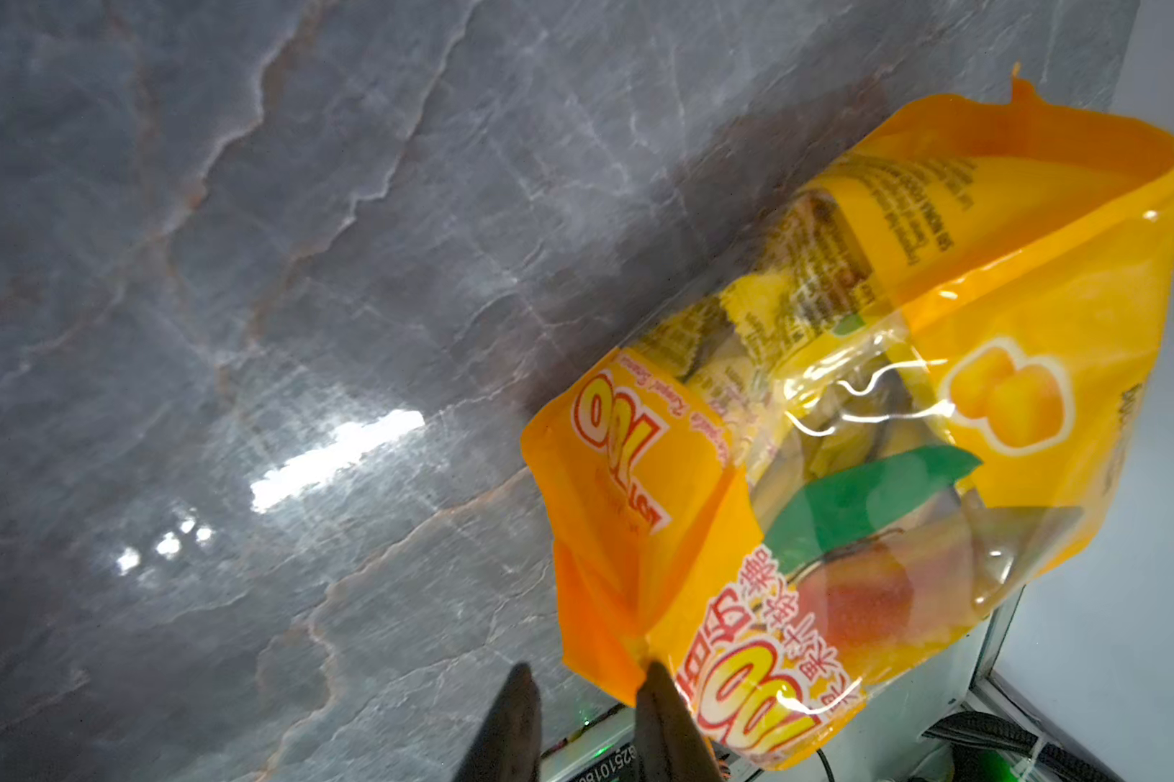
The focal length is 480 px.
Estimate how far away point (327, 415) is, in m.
0.113
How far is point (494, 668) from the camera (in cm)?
17.9
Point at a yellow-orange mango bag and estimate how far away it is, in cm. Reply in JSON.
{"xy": [842, 451], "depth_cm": 10.8}
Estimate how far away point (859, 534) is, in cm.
11.4
